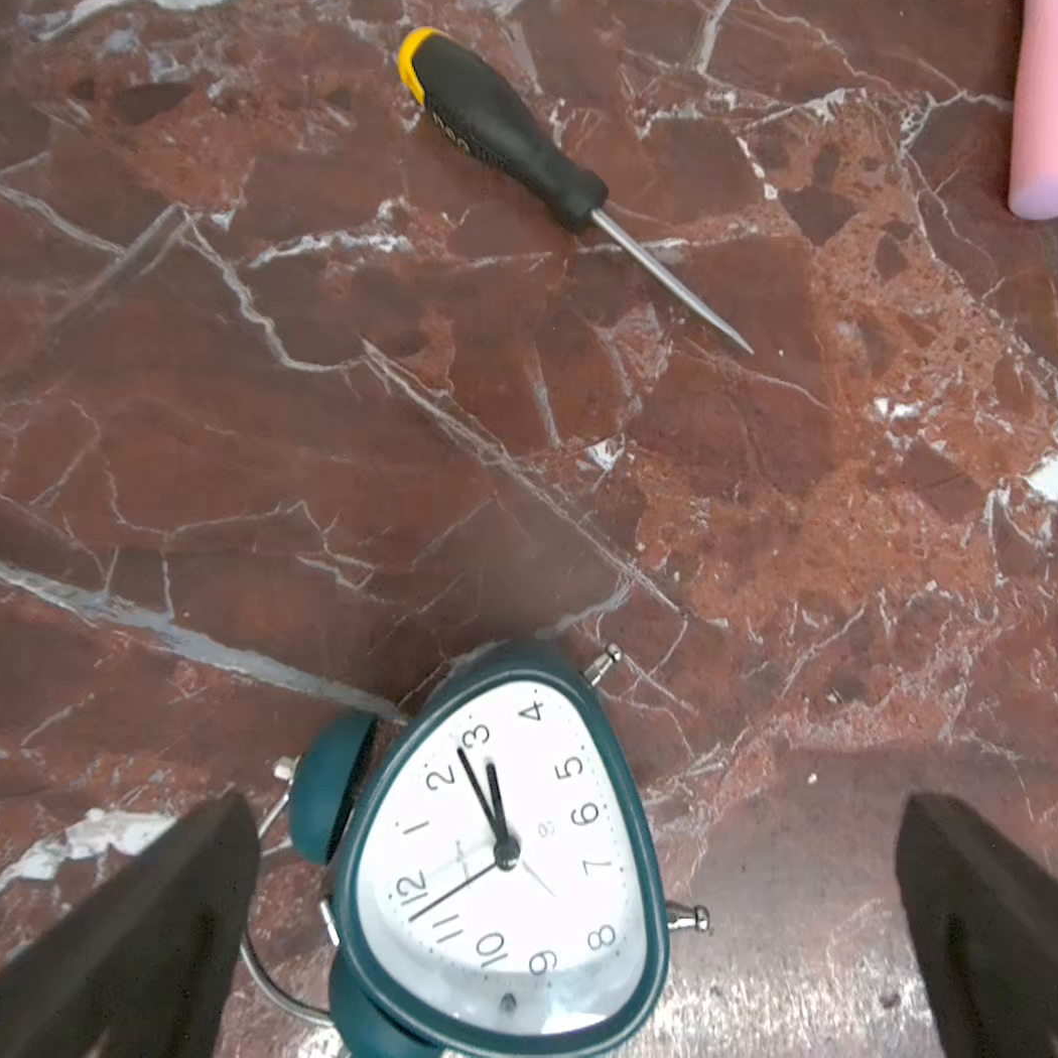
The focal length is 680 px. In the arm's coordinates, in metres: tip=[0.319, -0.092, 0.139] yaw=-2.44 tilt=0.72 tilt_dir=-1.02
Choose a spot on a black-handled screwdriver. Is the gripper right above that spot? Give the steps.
Black-handled screwdriver: at (500, 126)
Going straight down, the gripper lands at: (534, 742)
Error right in the image ≈ -0.012 m
Error up in the image ≈ 0.184 m
Image right, in the arm's axes = (cos(yaw), sin(yaw)) = (cos(-2.44), sin(-2.44)) = (-0.764, -0.645)
Image up, in the arm's axes = (-sin(yaw), cos(yaw)) = (0.645, -0.764)
Move = error right × image right + error up × image up = -0.012 × (-0.764, -0.645) + 0.184 × (0.645, -0.764) = (0.128, -0.133) m
Target = tip + move = (0.319, -0.092) + (0.128, -0.133) = (0.447, -0.225) m
Length of the move = √(0.128² + (-0.133)²) = 0.185 m
Lined up (within 0.02 m)? 0.185 ≥ 0.02, so no
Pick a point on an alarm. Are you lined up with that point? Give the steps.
Alarm: at (500, 853)
Going straight down, the gripper lands at: (534, 742)
Error right in the image ≈ -0.008 m
Error up in the image ≈ -0.025 m
Image right, in the arm's axes = (cos(yaw), sin(yaw)) = (cos(-2.44), sin(-2.44)) = (-0.764, -0.645)
Image up, in the arm's axes = (-sin(yaw), cos(yaw)) = (0.645, -0.764)
Move = error right × image right + error up × image up = -0.008 × (-0.764, -0.645) + (-0.025) × (0.645, -0.764) = (-0.010, 0.024) m
Target = tip + move = (0.319, -0.092) + (-0.010, 0.024) = (0.309, -0.068) m
Length of the move = √((-0.010)² + 0.024²) = 0.026 m
Lined up (within 0.02 m)? 0.026 ≥ 0.02, so no
